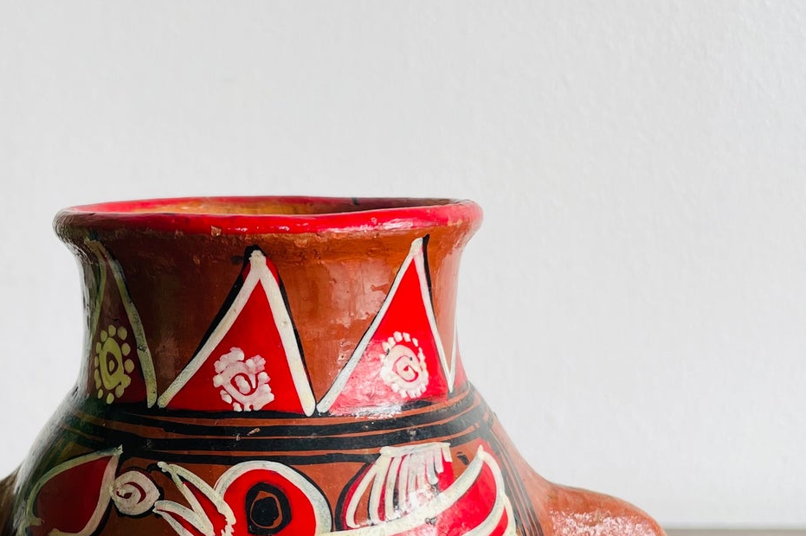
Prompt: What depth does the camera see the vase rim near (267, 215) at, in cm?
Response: 37.8 cm

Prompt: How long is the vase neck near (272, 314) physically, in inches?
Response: 2.5 in

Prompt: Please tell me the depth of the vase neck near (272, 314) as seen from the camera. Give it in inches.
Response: 14.2 in

